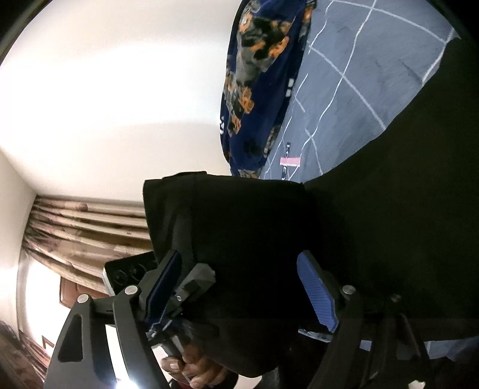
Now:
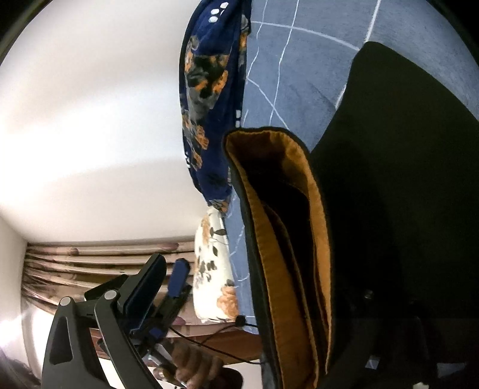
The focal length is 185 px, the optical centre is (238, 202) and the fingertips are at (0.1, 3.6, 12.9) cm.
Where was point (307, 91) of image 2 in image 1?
[390, 62]
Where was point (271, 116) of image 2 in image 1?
[339, 83]
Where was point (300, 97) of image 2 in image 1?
[381, 66]
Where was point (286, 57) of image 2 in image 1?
[364, 31]
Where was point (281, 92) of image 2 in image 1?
[356, 61]
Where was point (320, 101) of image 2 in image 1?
[406, 73]
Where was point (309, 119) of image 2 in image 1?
[390, 88]
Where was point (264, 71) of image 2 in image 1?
[334, 41]
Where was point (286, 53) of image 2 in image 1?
[365, 28]
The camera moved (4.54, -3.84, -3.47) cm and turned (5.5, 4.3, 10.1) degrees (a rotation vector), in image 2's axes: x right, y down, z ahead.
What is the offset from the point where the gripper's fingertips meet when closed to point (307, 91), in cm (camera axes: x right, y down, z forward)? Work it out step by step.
Same point in image 1: (390, 62)
Lens distortion: too large to triangulate
Depth by eye ≈ 14.5 cm
Right of the camera ≈ 6.7 cm
Down from the camera ≈ -10.8 cm
From the fingertips = (right, down, depth) - fingertips = (6.7, -10.8, 14.5) - (0.1, 3.6, 12.9) = (6.6, -14.4, 1.6) cm
Would the fingertips close on that exact spot? no
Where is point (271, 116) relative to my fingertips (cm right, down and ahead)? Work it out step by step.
Same point in image 1: (339, 83)
Lens distortion: too large to triangulate
Depth by eye ≈ 23.8 cm
Right of the camera ≈ 4.8 cm
Down from the camera ≈ -12.2 cm
From the fingertips = (right, down, depth) - fingertips = (4.8, -12.2, 23.8) - (0.1, 3.6, 12.9) = (4.7, -15.8, 10.9) cm
Would the fingertips close on that exact spot? no
